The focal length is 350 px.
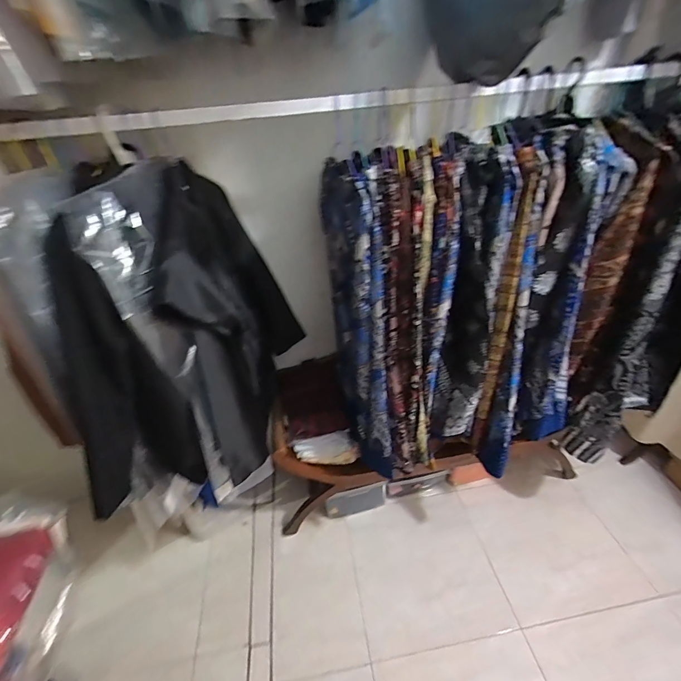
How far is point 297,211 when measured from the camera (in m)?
1.068

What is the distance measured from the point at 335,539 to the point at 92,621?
828 millimetres

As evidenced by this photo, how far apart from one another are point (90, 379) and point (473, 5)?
99.6cm

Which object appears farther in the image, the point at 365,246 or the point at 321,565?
the point at 321,565

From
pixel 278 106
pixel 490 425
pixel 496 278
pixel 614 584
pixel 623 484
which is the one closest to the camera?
pixel 278 106

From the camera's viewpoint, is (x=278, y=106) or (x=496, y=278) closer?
(x=278, y=106)

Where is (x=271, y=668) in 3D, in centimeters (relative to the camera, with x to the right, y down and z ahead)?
(-21.3, 100.9, 108.2)

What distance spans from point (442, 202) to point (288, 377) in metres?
0.909

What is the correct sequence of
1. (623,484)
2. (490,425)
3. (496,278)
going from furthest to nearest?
1. (623,484)
2. (490,425)
3. (496,278)

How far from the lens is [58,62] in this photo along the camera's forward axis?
46.9 cm

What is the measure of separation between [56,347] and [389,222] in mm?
696

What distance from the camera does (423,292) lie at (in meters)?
0.831

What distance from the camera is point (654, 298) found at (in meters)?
0.860

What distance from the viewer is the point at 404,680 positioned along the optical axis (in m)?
1.020

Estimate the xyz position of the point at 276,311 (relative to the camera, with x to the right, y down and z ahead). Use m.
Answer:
(-0.234, -0.108, 1.292)

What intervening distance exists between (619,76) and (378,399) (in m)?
0.944

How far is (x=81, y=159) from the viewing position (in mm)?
719

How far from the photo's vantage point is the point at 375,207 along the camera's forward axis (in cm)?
71.8

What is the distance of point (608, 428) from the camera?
106.9 centimetres

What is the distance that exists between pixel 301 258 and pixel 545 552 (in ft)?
4.457

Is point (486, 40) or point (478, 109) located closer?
point (486, 40)

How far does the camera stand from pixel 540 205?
2.459 feet

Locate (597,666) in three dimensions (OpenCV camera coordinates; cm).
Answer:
(77.8, 98.5, 106.4)
